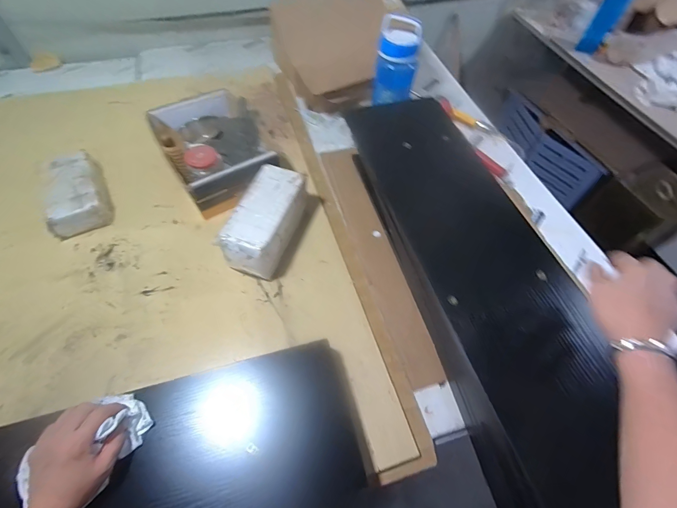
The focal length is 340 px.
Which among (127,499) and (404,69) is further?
(404,69)

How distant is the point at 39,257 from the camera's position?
2.442 feet

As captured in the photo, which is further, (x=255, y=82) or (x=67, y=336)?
(x=255, y=82)

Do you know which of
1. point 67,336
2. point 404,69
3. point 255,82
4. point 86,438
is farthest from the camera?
point 255,82

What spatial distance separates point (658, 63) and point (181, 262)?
5.892 ft

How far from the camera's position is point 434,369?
0.618 meters

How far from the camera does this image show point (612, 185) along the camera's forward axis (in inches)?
53.97

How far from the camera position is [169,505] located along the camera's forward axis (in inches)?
17.71

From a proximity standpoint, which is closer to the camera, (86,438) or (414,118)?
(86,438)

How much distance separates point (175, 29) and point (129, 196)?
2.478ft

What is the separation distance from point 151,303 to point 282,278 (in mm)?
262

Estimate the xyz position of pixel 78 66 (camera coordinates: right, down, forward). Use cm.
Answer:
(-87.3, -63.2, 114.0)

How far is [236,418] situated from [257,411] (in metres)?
0.033

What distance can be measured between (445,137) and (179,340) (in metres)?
0.661

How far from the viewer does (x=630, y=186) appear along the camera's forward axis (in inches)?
52.41

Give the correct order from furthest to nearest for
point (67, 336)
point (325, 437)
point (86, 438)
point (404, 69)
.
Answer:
1. point (404, 69)
2. point (67, 336)
3. point (325, 437)
4. point (86, 438)

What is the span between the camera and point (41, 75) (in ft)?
3.656

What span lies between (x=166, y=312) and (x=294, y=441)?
35.3 cm

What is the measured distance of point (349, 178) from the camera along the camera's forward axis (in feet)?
3.048

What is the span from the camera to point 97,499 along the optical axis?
43.7 cm

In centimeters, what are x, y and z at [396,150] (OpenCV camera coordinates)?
(13.2, -23.2, 76.1)

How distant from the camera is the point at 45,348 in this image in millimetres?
624

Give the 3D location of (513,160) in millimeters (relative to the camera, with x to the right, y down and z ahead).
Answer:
(508, -270, 977)
